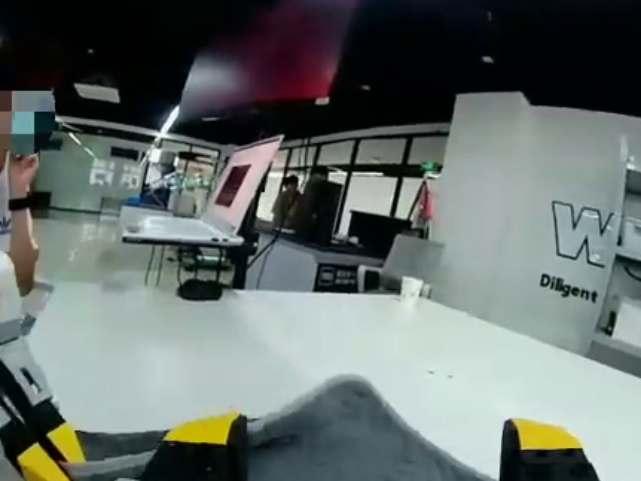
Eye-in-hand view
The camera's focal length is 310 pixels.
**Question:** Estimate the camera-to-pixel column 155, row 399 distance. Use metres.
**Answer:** About 0.26 m.

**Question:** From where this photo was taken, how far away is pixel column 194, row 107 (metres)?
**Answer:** It's roughly 0.82 m from the lens.

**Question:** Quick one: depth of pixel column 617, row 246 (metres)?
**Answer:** It's about 1.29 m away.

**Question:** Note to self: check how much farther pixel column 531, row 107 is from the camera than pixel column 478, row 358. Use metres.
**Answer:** 1.78 m.

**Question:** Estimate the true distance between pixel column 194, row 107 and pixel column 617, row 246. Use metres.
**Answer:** About 2.26 m, straight-line.

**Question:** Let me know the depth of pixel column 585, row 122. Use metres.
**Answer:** Roughly 1.92 m from the viewpoint.

